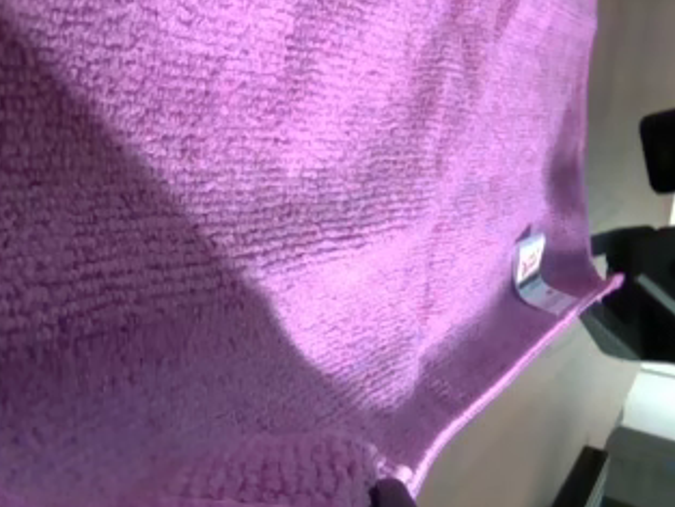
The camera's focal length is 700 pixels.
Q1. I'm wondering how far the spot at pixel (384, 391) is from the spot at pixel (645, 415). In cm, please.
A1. 354.9 centimeters

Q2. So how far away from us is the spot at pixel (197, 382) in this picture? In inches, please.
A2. 4.7 inches

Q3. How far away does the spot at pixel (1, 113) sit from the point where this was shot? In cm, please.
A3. 8.1 centimeters

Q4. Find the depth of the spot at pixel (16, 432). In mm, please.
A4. 88 millimeters

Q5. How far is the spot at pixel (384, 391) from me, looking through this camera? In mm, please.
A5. 182 millimeters

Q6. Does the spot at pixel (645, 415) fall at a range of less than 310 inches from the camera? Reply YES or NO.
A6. YES

